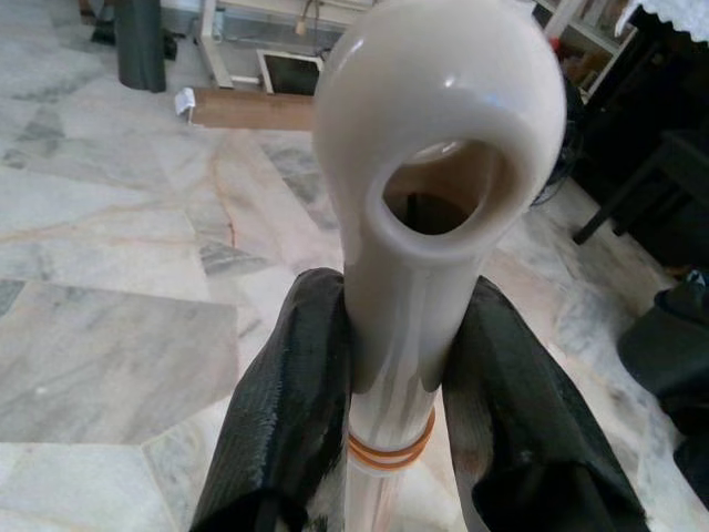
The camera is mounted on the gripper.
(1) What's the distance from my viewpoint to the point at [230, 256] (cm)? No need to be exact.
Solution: 108 centimeters.
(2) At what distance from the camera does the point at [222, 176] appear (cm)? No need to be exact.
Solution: 125 centimeters.
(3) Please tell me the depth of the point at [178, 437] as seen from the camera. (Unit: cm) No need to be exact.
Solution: 79 centimeters.
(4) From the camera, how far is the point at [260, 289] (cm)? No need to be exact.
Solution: 105 centimeters.
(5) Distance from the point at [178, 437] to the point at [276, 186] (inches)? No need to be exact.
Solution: 29 inches.
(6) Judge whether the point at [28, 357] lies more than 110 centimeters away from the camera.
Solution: No.
